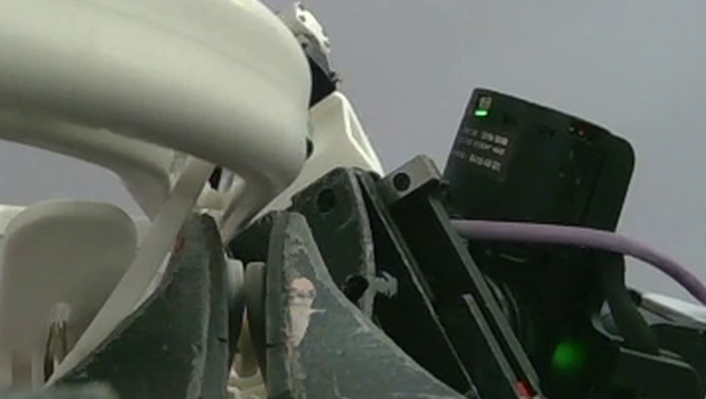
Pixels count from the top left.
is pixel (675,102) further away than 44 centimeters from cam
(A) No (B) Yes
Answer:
B
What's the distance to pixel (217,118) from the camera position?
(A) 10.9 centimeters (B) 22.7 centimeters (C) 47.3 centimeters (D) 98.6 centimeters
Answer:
A
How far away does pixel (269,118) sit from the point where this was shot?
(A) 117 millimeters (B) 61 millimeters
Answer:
A
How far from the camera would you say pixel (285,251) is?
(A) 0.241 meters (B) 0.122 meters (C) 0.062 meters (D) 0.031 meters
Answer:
B
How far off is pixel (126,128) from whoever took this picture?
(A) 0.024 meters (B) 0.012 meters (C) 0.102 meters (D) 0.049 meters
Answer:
C
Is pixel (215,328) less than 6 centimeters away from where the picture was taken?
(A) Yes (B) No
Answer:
B
